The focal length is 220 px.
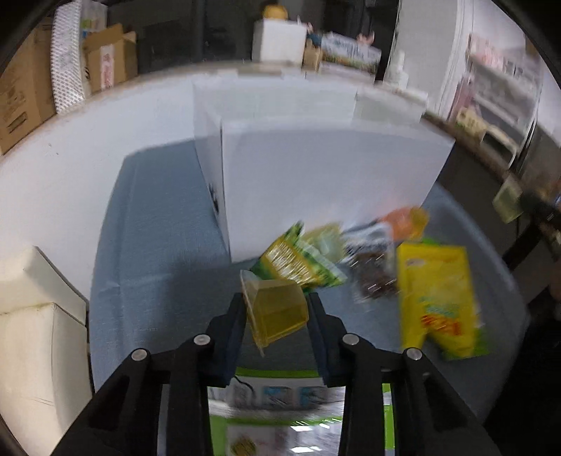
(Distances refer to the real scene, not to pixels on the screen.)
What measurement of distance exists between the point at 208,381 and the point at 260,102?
31.9cm

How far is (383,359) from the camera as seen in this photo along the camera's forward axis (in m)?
0.067

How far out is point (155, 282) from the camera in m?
0.164

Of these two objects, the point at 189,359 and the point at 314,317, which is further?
the point at 314,317

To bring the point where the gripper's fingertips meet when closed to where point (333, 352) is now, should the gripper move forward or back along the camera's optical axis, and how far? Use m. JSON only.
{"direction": "back", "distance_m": 0.057}

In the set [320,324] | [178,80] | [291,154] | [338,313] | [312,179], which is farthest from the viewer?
[178,80]

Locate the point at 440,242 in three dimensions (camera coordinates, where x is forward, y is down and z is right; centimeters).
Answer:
(23.2, -0.1, 22.3)

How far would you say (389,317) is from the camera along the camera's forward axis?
0.164m

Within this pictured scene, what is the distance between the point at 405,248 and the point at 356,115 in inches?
10.46

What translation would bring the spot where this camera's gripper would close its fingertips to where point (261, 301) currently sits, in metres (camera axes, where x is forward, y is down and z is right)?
(-0.028, -0.006, -0.007)

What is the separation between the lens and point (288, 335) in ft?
0.491

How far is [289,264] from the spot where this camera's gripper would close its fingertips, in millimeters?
37

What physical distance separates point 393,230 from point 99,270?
31.5cm

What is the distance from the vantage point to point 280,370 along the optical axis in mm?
129

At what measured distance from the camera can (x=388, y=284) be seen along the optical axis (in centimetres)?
17.5

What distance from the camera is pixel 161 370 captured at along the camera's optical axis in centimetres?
6.1

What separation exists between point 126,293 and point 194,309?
6.9cm

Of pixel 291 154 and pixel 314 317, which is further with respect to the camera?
pixel 291 154

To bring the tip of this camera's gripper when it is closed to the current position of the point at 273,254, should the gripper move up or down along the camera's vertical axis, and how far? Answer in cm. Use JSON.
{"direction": "up", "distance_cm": 2.5}

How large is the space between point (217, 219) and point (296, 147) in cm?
11.7

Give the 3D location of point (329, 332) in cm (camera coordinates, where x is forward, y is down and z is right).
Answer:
(8.5, 3.8, 2.3)

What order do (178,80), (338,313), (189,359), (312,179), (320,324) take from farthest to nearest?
(178,80), (338,313), (312,179), (320,324), (189,359)

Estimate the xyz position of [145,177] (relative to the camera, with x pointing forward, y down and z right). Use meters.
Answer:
(0.263, -0.096, -0.192)

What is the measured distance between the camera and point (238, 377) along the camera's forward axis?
0.380ft

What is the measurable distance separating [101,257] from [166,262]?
85mm

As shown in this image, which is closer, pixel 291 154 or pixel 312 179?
pixel 291 154

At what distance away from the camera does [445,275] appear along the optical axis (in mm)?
171
